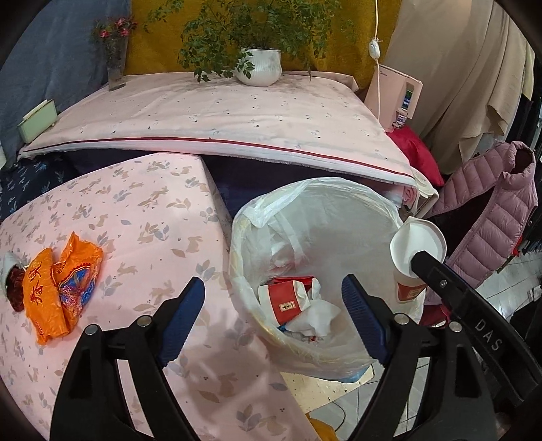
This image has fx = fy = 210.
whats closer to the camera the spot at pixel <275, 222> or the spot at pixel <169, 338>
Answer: spot at pixel <169, 338>
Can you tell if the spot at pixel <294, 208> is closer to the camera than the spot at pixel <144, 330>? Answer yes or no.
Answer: No
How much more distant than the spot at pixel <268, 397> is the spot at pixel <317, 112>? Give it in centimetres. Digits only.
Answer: 34.6
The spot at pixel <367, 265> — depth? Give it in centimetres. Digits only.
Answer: 33.4
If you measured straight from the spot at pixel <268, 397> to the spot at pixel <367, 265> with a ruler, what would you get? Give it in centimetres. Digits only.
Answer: 27.4
